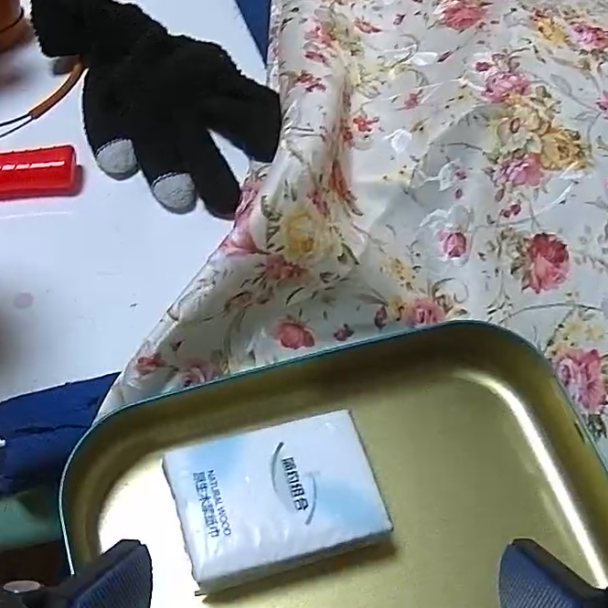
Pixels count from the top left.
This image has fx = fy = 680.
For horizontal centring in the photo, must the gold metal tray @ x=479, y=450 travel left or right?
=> left
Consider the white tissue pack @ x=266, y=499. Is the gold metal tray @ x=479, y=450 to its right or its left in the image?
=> right
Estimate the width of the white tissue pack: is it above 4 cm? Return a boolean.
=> true
